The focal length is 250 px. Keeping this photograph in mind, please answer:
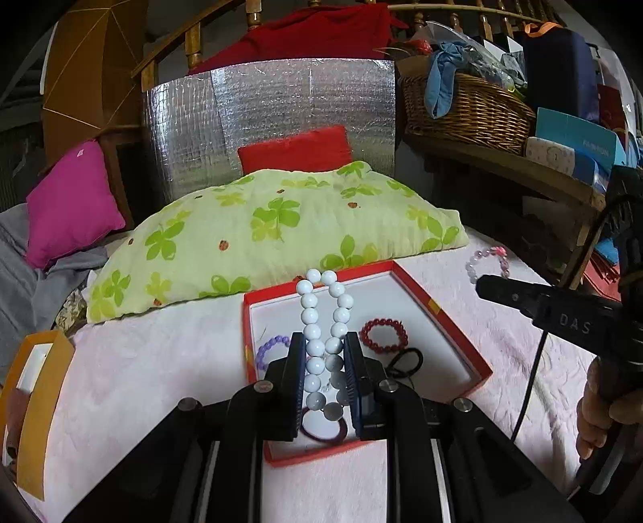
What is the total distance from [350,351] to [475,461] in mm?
70

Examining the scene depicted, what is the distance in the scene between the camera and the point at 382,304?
374 millimetres

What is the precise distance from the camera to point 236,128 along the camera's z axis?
77.9cm

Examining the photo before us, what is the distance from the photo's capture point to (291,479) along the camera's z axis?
179 mm

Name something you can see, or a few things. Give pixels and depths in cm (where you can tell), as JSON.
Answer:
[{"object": "white bead bracelet", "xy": [317, 317]}, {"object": "maroon band", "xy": [323, 434]}, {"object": "orange box", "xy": [40, 381]}, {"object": "wicker basket", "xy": [466, 108], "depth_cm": 48.3}, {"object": "green clover-print pillow", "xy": [281, 237], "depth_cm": 43.4}, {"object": "red bead bracelet", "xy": [383, 331]}]

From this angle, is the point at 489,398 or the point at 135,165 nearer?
the point at 489,398

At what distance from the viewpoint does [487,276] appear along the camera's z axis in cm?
15.9

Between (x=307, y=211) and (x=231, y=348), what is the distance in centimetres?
28.2

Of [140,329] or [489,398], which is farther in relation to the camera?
[140,329]

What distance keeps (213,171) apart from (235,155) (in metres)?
0.11

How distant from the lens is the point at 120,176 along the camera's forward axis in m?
0.60

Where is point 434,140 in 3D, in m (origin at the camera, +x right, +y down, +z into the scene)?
(0.389, -0.465, 0.690)

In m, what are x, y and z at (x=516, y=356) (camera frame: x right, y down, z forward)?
(0.287, 0.118, 0.262)

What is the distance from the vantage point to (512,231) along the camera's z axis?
0.71 meters

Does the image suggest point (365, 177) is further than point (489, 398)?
Yes

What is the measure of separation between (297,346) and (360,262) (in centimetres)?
36.9

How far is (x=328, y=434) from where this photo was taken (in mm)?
216

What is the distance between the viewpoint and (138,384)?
10.26 inches
